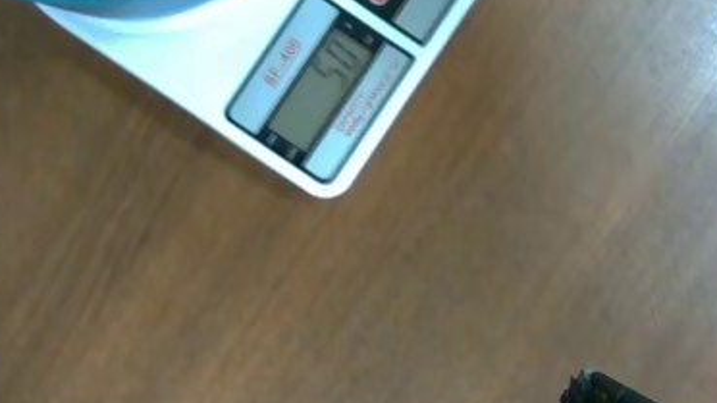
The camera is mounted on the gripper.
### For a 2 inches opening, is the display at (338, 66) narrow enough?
yes

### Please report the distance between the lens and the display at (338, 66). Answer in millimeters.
approximately 271 millimeters

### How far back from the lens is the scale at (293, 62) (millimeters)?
approximately 271 millimeters

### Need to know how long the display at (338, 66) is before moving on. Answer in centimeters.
approximately 5.3 centimeters

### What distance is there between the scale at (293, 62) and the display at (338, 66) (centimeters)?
approximately 1.9 centimeters

